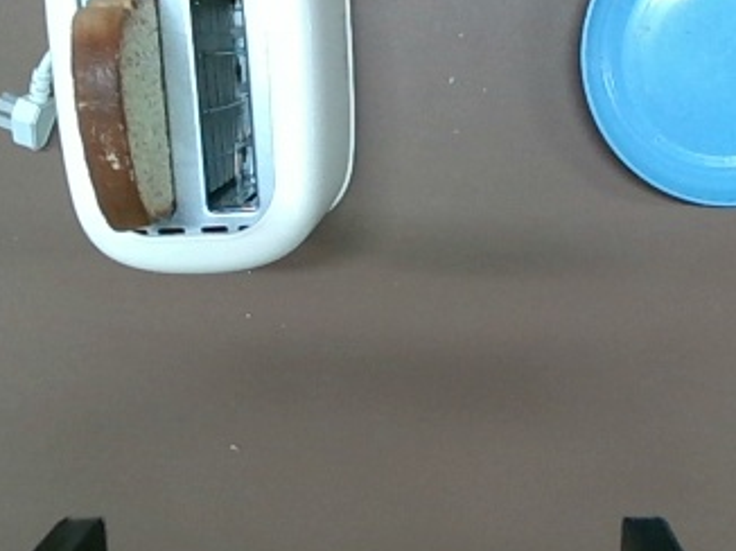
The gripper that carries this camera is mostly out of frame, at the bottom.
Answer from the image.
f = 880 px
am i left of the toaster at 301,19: no
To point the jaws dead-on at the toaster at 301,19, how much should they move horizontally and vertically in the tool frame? 4.9 cm left, 12.9 cm up
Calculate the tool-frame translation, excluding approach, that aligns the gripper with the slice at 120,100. 11.3 cm left, 8.8 cm up
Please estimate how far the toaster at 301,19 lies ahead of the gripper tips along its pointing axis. 26.9 cm
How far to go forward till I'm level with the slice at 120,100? 20.0 cm
